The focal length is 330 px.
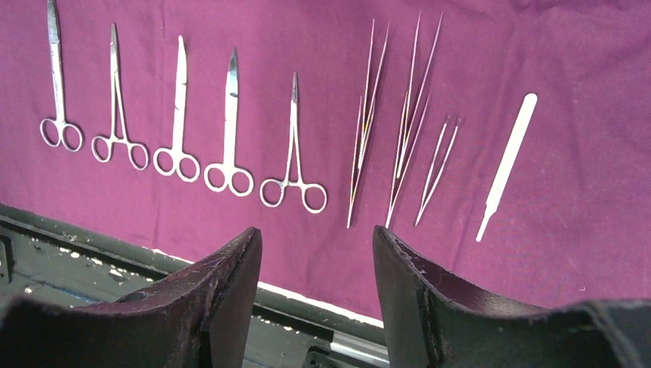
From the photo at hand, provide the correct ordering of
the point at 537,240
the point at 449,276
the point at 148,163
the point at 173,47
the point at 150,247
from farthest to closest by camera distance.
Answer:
the point at 150,247
the point at 148,163
the point at 173,47
the point at 537,240
the point at 449,276

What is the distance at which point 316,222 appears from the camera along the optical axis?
319mm

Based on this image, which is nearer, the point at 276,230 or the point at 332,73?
the point at 332,73

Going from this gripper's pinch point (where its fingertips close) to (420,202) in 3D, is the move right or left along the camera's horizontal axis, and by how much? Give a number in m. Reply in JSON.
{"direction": "right", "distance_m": 0.086}

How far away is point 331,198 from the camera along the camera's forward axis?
0.309 metres

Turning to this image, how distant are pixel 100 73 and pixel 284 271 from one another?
0.889ft

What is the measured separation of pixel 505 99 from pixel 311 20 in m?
0.166

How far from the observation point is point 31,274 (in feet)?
1.419

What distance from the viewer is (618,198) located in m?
0.254

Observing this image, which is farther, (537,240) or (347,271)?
(347,271)

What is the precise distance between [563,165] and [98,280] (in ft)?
1.681

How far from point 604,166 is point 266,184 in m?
0.279

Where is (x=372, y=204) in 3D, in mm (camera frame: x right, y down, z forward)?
(42, 16, 301)

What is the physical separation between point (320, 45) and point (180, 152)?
0.572 feet

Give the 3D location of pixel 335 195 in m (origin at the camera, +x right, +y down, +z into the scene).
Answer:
(0.009, 0.009, 0.307)

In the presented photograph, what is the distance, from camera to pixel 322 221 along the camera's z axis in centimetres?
31.7

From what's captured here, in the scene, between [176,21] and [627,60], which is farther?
[176,21]

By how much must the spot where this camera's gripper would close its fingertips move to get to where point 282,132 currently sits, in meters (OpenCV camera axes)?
(-0.035, -0.070, 0.153)

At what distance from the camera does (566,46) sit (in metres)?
0.235

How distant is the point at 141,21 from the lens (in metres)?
0.303

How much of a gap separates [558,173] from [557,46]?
0.095 metres

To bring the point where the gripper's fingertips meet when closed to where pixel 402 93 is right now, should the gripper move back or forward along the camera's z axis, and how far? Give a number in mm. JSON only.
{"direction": "forward", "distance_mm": 120}

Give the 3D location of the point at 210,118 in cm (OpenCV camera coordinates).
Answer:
(-10.9, -6.5, 31.5)

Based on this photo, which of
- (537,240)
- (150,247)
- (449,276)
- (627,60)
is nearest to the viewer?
(449,276)

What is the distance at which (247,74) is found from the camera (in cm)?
29.4

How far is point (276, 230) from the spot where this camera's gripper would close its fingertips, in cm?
18.9

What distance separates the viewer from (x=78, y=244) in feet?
1.339
